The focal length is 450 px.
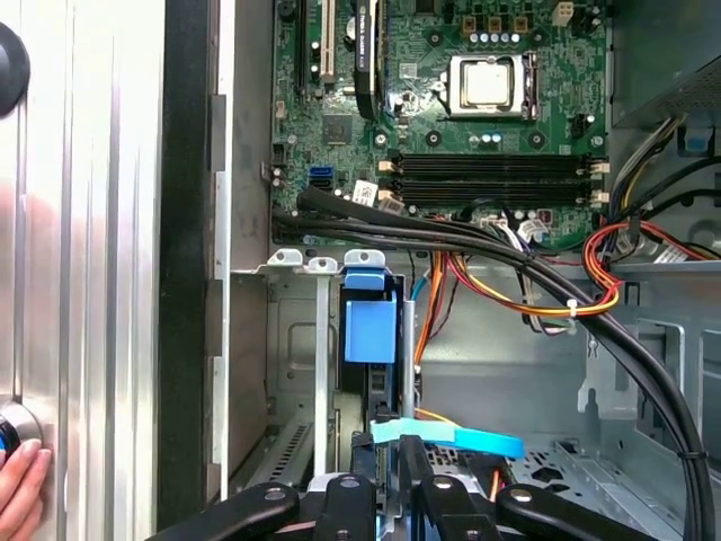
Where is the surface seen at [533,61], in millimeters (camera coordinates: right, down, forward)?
(126, -156, 323)

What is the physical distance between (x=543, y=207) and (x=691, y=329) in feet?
0.420

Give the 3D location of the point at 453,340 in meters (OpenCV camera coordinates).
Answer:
(0.072, 0.051, 0.346)

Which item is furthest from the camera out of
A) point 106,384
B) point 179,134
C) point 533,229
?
point 106,384

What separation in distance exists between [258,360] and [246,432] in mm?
57

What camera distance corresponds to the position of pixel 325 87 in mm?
334

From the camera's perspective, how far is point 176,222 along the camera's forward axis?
17.7 centimetres

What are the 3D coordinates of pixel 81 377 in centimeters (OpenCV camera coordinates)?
(-22.9, 8.3, 36.2)

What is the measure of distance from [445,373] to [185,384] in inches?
8.64

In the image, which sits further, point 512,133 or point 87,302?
point 87,302

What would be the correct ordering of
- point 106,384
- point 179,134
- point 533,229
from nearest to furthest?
point 179,134
point 533,229
point 106,384

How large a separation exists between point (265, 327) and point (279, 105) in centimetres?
16.7

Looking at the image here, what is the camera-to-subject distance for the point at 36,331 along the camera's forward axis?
36.3cm

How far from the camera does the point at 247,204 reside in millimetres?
278

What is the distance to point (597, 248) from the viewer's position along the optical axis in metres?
0.315

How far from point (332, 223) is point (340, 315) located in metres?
0.090

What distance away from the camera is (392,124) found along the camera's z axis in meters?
0.331

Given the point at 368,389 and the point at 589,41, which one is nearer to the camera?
the point at 368,389

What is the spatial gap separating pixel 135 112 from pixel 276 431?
0.912ft

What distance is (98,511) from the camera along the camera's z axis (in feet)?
1.181

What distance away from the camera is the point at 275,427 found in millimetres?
331

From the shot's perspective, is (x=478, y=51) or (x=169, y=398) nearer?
(x=169, y=398)

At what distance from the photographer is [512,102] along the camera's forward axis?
0.322 m
